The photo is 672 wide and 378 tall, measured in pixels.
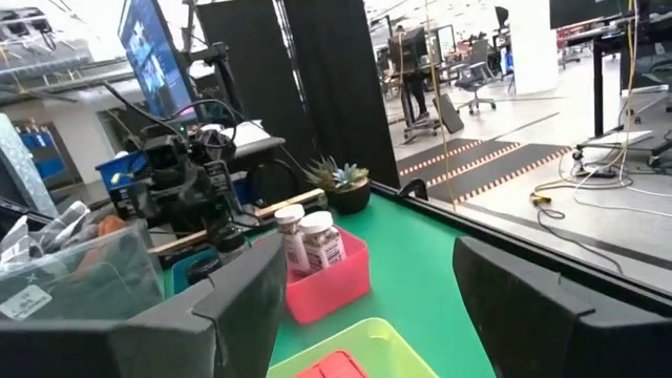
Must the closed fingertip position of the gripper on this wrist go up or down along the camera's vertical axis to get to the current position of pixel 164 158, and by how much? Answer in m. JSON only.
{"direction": "up", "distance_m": 0.072}

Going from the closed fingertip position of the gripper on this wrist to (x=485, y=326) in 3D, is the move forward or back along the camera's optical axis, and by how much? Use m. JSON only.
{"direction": "back", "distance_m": 0.022}

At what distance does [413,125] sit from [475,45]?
1547 mm

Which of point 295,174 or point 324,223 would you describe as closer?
point 324,223

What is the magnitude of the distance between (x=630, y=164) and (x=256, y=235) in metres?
2.935

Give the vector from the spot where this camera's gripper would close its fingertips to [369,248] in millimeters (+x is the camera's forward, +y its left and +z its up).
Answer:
(475, -37, -80)

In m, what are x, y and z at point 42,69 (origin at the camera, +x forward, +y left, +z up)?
(4.130, 3.647, 1.473)

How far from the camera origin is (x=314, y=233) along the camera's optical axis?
0.458m

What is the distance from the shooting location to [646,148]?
2445 mm

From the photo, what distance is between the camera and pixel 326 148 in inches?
97.94

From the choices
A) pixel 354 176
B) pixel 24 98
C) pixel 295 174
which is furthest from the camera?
pixel 24 98

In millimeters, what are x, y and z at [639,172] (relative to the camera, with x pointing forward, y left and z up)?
(2363, -2088, 124)

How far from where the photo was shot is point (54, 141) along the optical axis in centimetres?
430.7

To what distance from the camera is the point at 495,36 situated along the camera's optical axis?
5.179m

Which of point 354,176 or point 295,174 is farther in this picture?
point 295,174

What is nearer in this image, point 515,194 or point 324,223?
point 324,223

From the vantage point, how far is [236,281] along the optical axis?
73 millimetres

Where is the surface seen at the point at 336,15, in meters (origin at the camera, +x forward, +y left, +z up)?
(2.171, 0.029, 1.119)

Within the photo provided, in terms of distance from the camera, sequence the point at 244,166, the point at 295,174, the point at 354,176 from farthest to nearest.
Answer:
1. the point at 295,174
2. the point at 244,166
3. the point at 354,176

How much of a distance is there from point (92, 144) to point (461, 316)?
5412 mm

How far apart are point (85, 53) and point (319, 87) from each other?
378.6 centimetres

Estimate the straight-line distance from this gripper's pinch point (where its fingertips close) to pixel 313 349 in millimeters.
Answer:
225

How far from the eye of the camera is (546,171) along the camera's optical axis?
2770 millimetres

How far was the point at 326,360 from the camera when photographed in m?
0.256

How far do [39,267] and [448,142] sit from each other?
169.27 inches

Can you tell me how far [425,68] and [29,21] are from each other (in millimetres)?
4915

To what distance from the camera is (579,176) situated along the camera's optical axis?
2.540 metres
